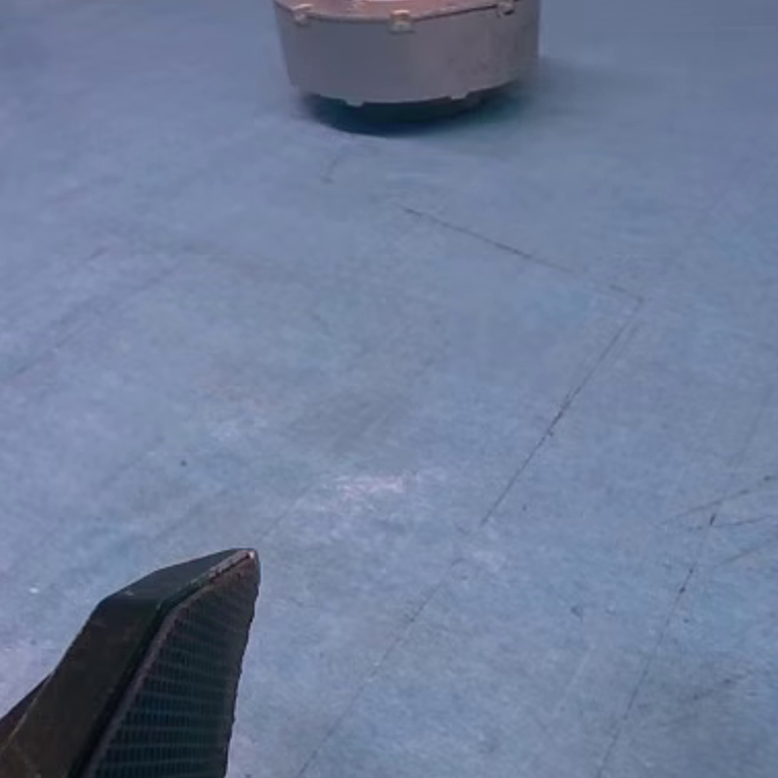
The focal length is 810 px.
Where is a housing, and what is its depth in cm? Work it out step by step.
Pixel: (405, 44)
Opposite edges: (282, 49), (536, 49)
Apparent size = 536 - 282 = 254 px
Actual size ≈ 9.0 cm
Depth = focal length · actual size / apparent size = 810 · 9.0 / 254 = 28.7 cm
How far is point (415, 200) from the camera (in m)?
0.247
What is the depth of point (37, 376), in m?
0.192
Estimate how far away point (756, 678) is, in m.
0.128
